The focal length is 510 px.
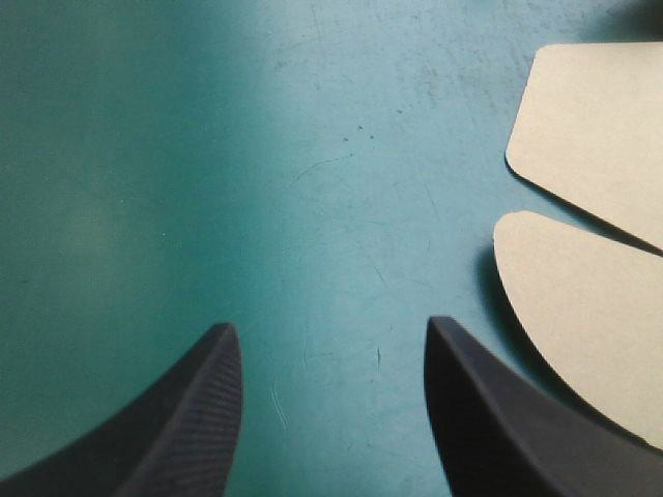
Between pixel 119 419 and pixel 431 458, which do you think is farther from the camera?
pixel 431 458

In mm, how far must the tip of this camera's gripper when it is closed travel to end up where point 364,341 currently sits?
146

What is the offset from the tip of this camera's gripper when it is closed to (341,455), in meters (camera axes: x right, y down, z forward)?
(0.005, 0.075, 0.116)

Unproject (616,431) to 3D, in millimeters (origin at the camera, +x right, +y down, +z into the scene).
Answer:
(134, 97, 241)

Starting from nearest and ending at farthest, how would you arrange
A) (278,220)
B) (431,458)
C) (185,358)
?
(185,358)
(431,458)
(278,220)

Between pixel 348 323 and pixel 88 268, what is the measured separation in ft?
0.47

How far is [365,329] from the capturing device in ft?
0.87

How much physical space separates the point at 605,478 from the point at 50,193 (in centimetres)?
31.8

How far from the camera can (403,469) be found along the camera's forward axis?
234 mm

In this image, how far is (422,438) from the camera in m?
0.24

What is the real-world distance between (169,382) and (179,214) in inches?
8.63

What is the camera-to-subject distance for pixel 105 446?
7.1cm

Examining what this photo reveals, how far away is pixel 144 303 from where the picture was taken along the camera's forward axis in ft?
0.89

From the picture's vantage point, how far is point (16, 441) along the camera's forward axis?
0.24 meters

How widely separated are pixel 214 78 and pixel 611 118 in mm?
264

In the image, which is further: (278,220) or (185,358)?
(278,220)

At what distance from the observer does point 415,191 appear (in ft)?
1.01

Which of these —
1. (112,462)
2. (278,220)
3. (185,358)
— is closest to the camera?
(112,462)

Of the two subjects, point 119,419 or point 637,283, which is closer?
point 119,419

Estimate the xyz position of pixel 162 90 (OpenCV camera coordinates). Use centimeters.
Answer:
(-11.1, -8.9, 34.7)

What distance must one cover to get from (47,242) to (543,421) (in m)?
0.28

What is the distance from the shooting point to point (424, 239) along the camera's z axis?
0.29 meters

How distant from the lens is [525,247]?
11.36 inches

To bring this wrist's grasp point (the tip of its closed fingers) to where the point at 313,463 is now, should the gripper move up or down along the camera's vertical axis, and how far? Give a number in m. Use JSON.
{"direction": "down", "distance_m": 0.078}

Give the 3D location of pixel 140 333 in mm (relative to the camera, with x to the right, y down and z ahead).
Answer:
(-95, 57, 263)

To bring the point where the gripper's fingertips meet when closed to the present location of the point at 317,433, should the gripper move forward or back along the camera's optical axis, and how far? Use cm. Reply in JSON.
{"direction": "forward", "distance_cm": 12.1}

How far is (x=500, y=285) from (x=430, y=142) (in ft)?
0.33
